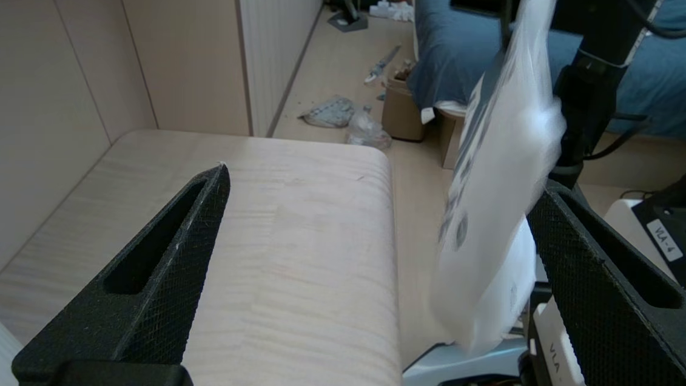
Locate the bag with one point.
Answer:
(502,171)

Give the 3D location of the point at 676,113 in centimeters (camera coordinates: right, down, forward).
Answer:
(122.1, -29.0, 142.4)

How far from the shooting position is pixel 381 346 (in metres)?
0.32

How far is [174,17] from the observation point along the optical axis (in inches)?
17.24

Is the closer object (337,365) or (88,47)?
(337,365)

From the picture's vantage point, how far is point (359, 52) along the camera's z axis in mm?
2702

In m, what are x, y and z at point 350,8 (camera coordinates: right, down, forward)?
(0.052, -1.361, 2.913)

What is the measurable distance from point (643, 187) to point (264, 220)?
6.378ft

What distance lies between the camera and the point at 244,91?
19.28 inches

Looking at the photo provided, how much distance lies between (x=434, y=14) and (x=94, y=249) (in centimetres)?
156.8

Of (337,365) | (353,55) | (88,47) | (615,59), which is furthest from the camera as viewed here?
(353,55)

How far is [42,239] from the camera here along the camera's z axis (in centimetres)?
37.9

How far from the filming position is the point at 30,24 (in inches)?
14.11

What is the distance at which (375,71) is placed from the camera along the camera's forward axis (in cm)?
245.0

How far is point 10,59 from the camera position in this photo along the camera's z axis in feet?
1.13

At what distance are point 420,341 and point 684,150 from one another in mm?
1417

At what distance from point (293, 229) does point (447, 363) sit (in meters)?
0.61

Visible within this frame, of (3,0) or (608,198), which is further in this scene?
(608,198)
